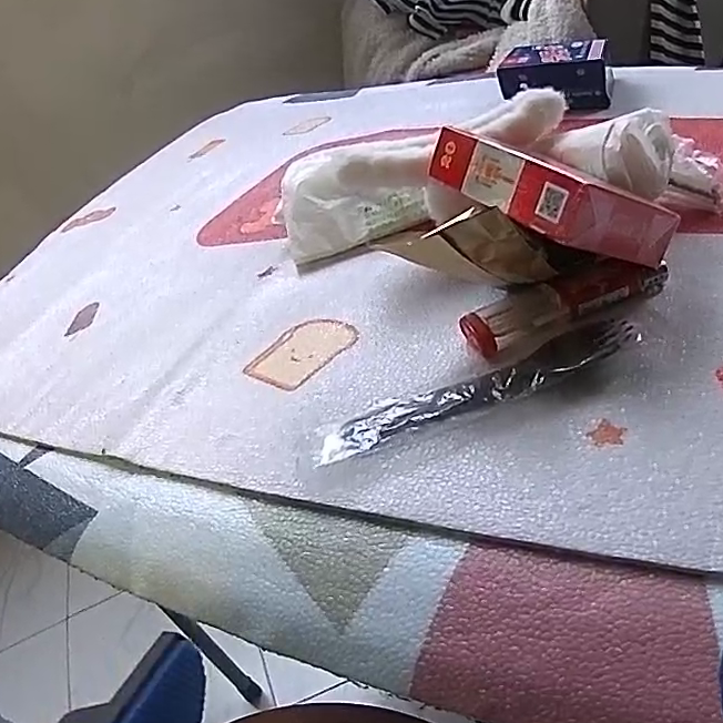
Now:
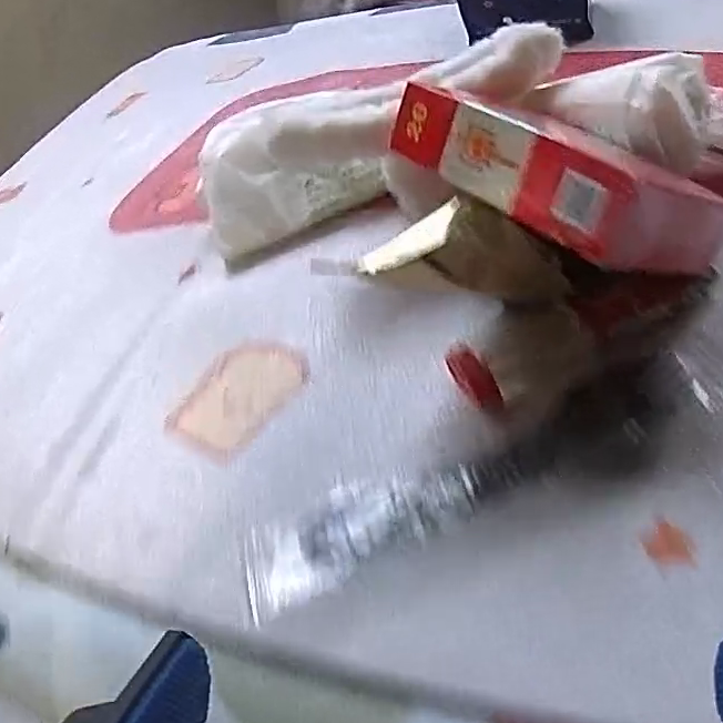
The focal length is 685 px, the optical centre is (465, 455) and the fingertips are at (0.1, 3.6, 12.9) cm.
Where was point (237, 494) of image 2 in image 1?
[296, 411]
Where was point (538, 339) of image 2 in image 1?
[528, 310]
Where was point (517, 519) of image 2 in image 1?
[499, 418]
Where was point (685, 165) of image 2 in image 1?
[651, 194]
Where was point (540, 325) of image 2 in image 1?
[531, 300]
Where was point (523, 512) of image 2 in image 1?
[504, 414]
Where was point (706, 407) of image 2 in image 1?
[647, 354]
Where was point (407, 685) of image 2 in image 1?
[407, 520]
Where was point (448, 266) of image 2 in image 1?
[462, 251]
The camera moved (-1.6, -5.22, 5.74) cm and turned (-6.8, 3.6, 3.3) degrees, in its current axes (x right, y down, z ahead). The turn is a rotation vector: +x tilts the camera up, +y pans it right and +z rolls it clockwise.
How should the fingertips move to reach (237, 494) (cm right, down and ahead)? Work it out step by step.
Same point in image 1: (296, 411)
Lens distortion: small
With the camera's turn undone = (296, 411) rotated by (6.8, -3.6, -3.3) degrees = (242, 338)
Disparity in y = 338 − 494 = -156 px
Pixels from centre = 338 − 455 = -117 px
Depth = (focal length × move down − pixels from centre × move ahead) / disparity = (685 × (-5.22) − (-117) × 5.74) / (-156) = (-3575.7 − (-671.58)) / (-156) = -2904.12 / (-156) = 18.6 cm
Right of the camera ≈ -6.5 cm
Down from the camera ≈ 1.1 cm
From the fingertips = (right, down, depth) − fingertips = (-6.5, 1.1, 18.6) − (0.1, 3.6, 12.9) = (-6.6, -2.5, 5.7) cm
Between the fingers? no
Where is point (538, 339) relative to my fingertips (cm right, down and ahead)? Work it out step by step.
Same point in image 1: (528, 310)
Lens distortion: small
With the camera's turn undone = (528, 310) rotated by (6.8, -3.6, -3.3) degrees = (475, 221)
Disparity in y = 221 − 339 = -118 px
Pixels from centre = 221 − 455 = -234 px
Depth = (focal length × move down − pixels from centre × move ahead) / disparity = (685 × (-5.22) − (-234) × 5.74) / (-118) = (-3575.7 − (-1343.16)) / (-118) = -2232.54 / (-118) = 18.9 cm
Right of the camera = (x − centre x) × depth / focal length = (538 − 465) × 18.9 / 685 = 2.0 cm
Down from the camera = (y − centre y) × depth / focal length = (339 − 455) × 18.9 / 685 = -3.2 cm
From the fingertips = (right, down, depth) − fingertips = (2.0, -3.2, 18.9) − (0.1, 3.6, 12.9) = (1.9, -6.8, 6.0) cm
Between the fingers? no
